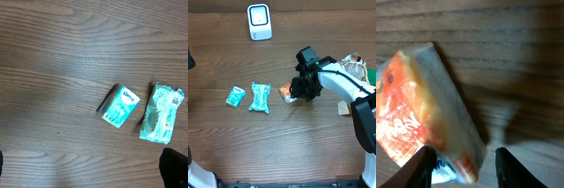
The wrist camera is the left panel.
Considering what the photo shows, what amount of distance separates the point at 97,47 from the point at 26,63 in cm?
13.7

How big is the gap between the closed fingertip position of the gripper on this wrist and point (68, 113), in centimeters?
24.7

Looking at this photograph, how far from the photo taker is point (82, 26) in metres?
0.315

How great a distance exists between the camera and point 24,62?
30.0 cm

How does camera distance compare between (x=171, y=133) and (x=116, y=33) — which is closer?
(x=116, y=33)

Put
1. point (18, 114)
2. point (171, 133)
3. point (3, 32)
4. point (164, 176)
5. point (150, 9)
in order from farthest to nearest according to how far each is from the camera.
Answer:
point (171, 133)
point (150, 9)
point (18, 114)
point (3, 32)
point (164, 176)

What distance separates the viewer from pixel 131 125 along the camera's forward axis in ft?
1.240

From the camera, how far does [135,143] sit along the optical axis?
0.389 metres

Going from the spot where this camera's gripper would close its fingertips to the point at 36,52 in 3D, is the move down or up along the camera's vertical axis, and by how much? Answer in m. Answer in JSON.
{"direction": "up", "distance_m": 0.109}

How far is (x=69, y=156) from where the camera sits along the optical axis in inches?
13.99

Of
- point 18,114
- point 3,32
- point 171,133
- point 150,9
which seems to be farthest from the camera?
point 171,133

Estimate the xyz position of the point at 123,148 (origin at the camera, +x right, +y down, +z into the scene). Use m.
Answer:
(0.065, 0.122, 0.384)

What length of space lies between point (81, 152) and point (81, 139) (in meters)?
0.029

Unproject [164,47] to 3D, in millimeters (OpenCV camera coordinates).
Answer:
(146, -96, 364)

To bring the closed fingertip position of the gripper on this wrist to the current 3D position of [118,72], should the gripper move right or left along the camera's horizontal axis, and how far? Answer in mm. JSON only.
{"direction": "right", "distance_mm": 57}

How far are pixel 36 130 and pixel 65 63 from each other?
0.475ft

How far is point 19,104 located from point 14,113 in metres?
0.020

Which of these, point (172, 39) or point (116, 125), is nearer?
point (116, 125)

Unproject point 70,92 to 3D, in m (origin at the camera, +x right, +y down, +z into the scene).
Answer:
(-0.046, -0.003, 0.331)

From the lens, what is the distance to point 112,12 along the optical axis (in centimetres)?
32.4

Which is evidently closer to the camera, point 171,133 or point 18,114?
point 18,114

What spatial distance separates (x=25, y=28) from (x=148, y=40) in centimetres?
23.8

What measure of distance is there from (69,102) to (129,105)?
0.381 ft

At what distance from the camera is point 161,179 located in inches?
16.76

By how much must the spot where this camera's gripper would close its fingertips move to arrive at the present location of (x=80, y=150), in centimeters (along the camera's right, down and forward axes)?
(-2.0, 8.6, 26.4)

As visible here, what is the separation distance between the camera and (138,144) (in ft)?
1.283

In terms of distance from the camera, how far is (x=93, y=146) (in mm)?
365
